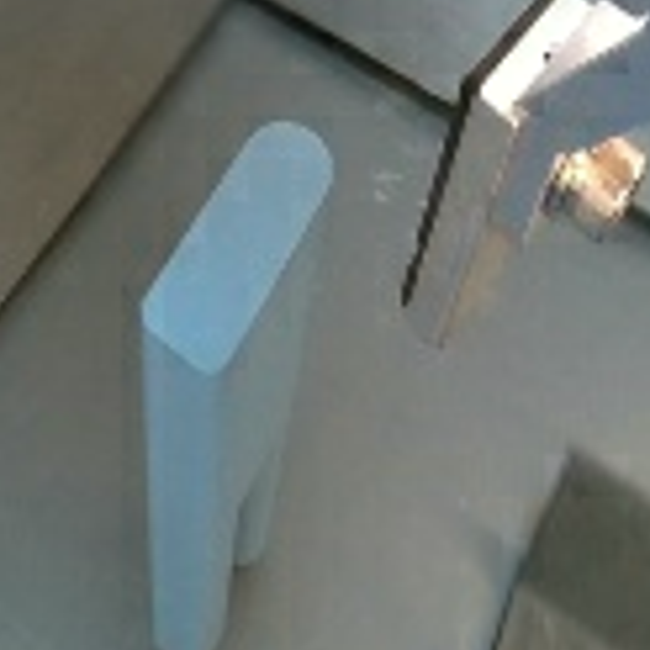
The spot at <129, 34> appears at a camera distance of 36.3 cm.
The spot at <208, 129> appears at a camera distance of 38.0 cm.
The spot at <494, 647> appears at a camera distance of 30.0 cm.
